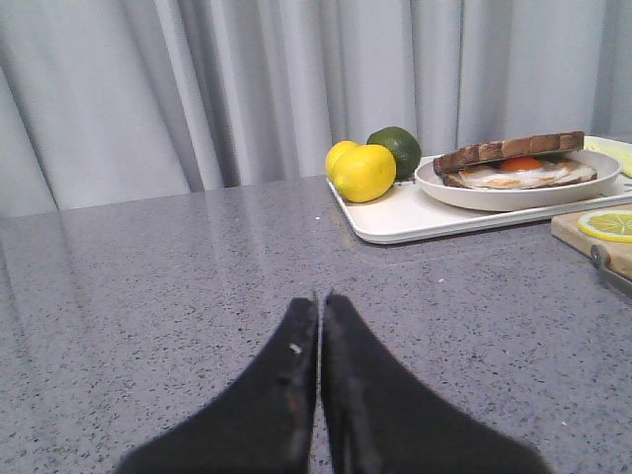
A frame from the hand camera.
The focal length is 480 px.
[request] Which of the sandwich located at (x=536, y=162) or the yellow lemon located at (x=365, y=172) could be slid right, as the camera sees it, without getting any closer to the other?
[A] the yellow lemon
[B] the sandwich
[reply] B
[request] Does the top bread slice located at (x=488, y=152) lie within pixel columns 0 to width / 2?
[A] no
[B] yes
[reply] A
[request] A lid slides in horizontally and hides the yellow lemon located at (x=365, y=172) only after hiding the sandwich located at (x=536, y=162). From which side of the image does it enter: left or right?
[A] right
[B] left
[reply] A
